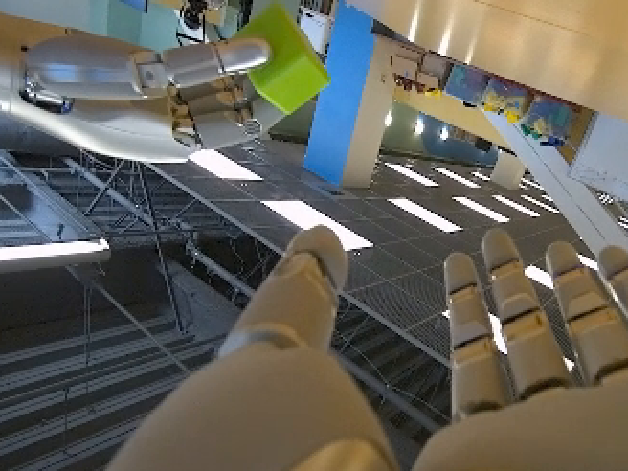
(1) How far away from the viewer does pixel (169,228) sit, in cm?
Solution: 528.6 cm
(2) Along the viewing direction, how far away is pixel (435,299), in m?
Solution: 3.659 m
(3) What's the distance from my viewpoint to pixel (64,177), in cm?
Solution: 554.5 cm
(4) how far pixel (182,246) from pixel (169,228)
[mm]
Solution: 214 mm
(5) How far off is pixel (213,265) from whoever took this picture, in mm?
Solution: 4781 mm
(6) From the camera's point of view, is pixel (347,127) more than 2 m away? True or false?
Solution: True
